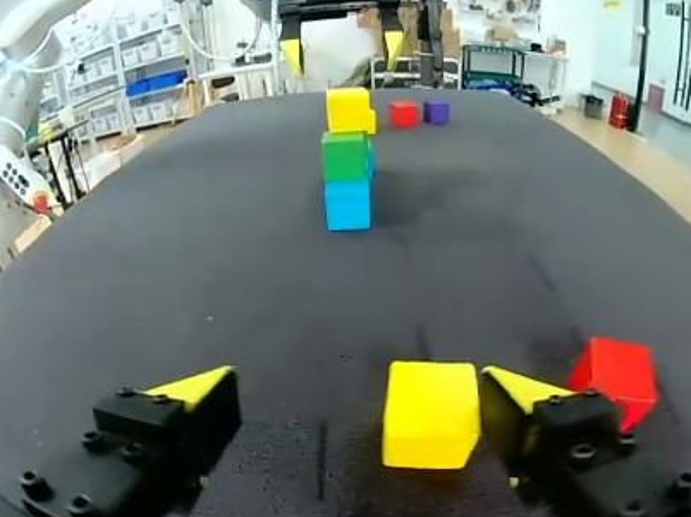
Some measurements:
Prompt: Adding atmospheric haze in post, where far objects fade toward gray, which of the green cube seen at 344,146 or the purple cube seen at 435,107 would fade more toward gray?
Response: the purple cube

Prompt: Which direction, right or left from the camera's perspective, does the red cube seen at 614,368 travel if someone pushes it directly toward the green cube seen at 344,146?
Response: left

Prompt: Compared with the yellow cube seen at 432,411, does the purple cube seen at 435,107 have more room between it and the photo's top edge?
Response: no

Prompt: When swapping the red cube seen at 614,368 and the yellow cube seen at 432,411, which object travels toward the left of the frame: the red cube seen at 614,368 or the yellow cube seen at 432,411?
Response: the red cube

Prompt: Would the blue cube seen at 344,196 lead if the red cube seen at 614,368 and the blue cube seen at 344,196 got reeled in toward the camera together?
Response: no

